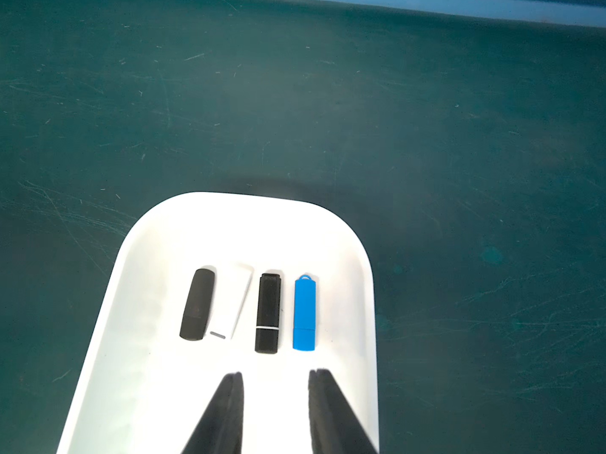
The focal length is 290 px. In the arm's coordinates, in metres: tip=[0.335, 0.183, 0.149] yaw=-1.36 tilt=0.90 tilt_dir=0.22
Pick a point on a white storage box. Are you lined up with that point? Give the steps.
White storage box: at (149, 385)
Where the gripper would land, going straight down: (271, 385)
Gap right in the picture ≈ -0.092 m
Gap up in the picture ≈ -0.002 m
Picture right, in the arm's axes = (cos(yaw), sin(yaw)) = (cos(-1.36), sin(-1.36)) = (0.209, -0.978)
Picture up, in the arm's axes = (-sin(yaw), cos(yaw)) = (0.978, 0.209)
Move = gap right × picture right + gap up × picture up = -0.092 × (0.209, -0.978) + (-0.002) × (0.978, 0.209) = (-0.021, 0.090) m
Goal = tip + move = (0.335, 0.183) + (-0.021, 0.090) = (0.314, 0.273) m
Length of the move = √((-0.021)² + 0.090²) = 0.092 m
Lined up (within 0.02 m)? 0.092 ≥ 0.02, so no
